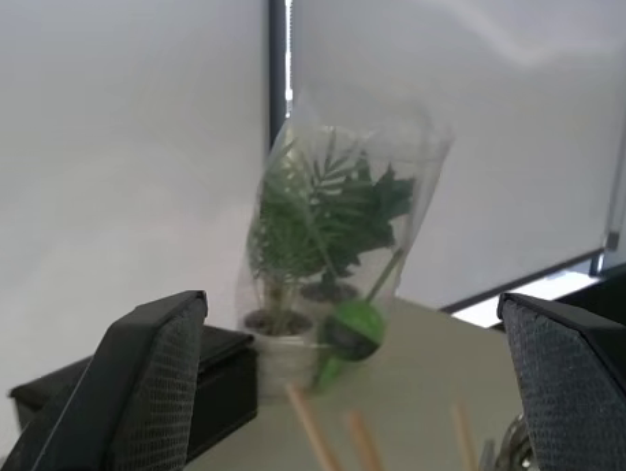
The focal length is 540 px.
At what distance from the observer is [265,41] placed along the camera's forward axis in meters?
0.815

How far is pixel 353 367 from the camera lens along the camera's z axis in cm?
67.0

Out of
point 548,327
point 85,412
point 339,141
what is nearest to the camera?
point 85,412

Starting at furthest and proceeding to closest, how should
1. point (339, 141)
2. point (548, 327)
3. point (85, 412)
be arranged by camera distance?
point (339, 141) > point (548, 327) > point (85, 412)

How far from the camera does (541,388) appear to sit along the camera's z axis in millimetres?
87

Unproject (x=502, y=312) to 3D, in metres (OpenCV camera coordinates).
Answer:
(0.038, 0.016, 0.109)

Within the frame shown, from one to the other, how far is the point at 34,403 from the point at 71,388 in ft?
1.441

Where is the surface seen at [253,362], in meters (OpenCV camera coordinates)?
(-0.060, 0.129, 0.542)

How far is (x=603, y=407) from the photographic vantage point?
0.069m

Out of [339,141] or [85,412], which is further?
[339,141]

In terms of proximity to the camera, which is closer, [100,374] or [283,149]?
[100,374]

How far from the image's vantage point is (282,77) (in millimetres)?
831

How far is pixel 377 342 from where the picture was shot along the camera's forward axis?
1.929 feet

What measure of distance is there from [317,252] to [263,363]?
135 mm

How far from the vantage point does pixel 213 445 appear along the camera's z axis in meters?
0.516

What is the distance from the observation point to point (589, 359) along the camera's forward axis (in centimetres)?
7.4

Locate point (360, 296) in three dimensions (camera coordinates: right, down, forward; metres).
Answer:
(0.053, 0.069, 0.609)

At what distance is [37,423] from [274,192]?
0.475 m

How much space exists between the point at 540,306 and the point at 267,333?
509mm

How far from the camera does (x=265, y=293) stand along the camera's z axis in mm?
588

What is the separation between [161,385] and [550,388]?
0.060 metres

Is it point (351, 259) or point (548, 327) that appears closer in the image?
point (548, 327)

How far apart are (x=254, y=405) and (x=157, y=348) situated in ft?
1.684
